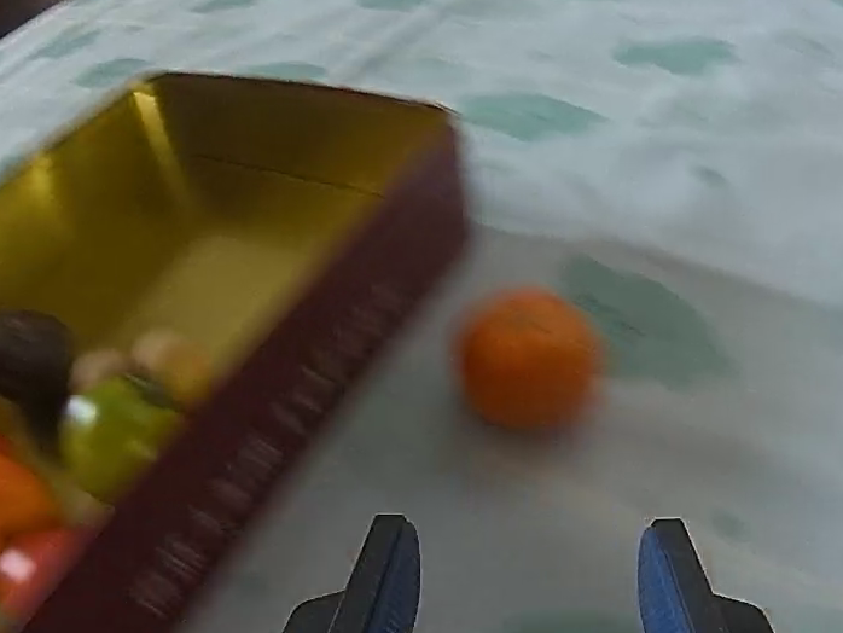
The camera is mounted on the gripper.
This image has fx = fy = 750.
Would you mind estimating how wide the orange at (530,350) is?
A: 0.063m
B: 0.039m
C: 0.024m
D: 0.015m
B
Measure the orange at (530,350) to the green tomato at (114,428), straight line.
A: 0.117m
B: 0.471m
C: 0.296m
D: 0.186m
A
